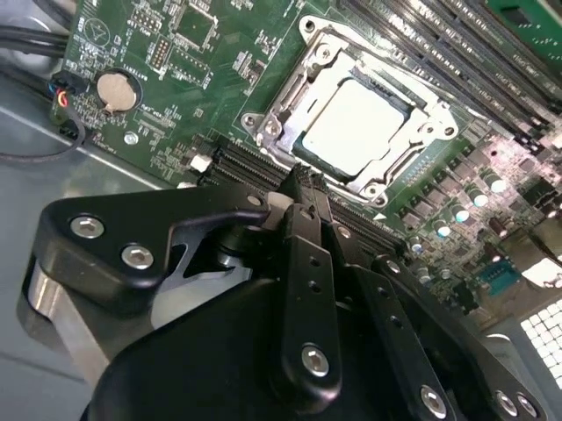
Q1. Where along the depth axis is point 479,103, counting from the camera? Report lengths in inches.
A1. approx. 7.1 inches

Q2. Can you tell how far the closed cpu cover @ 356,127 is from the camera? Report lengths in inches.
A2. approx. 7.2 inches

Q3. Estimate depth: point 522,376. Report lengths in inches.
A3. approx. 7.9 inches

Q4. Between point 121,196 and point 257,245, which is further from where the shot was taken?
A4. point 257,245

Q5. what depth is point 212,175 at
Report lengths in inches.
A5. approx. 8.1 inches

